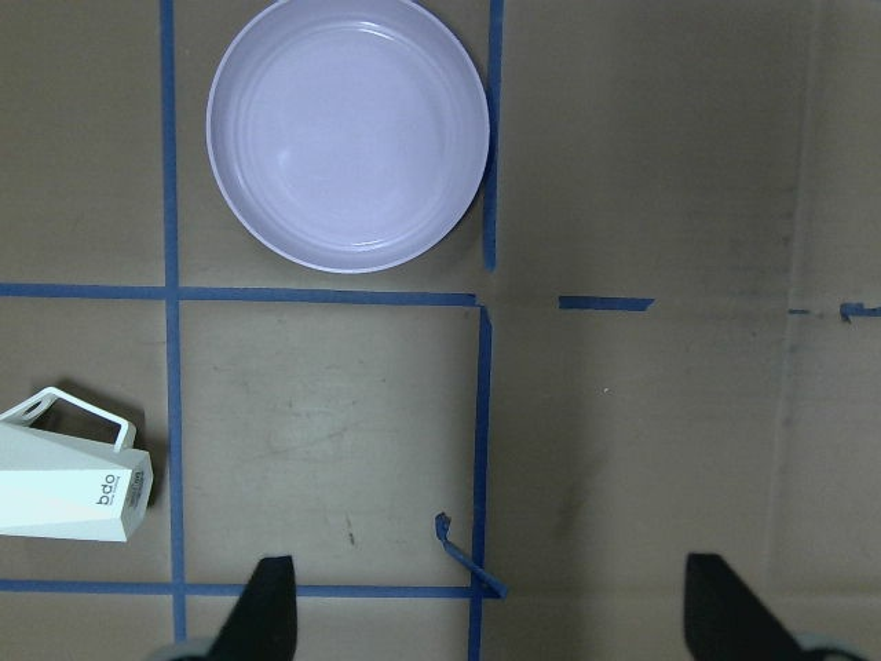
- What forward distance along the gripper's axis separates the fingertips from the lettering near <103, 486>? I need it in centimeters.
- about 25.6 cm
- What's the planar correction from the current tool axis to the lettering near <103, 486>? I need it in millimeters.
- 241 mm left; 75 mm down
